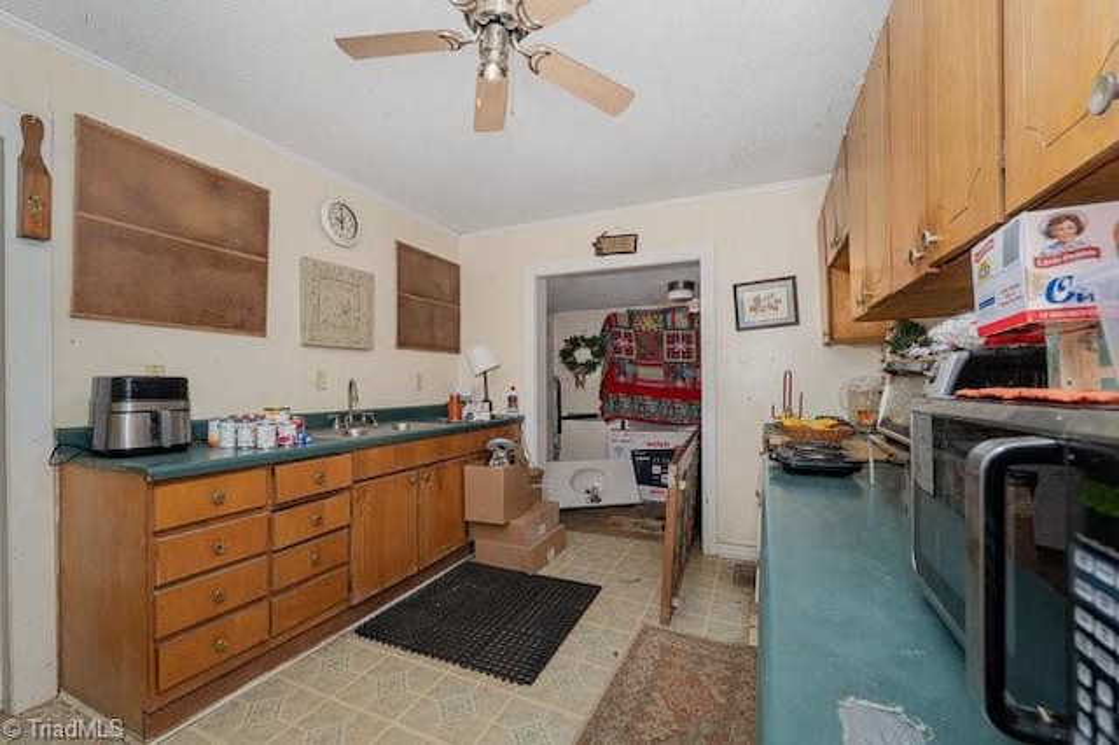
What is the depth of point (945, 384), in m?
0.924
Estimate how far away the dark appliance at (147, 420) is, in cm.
160.0
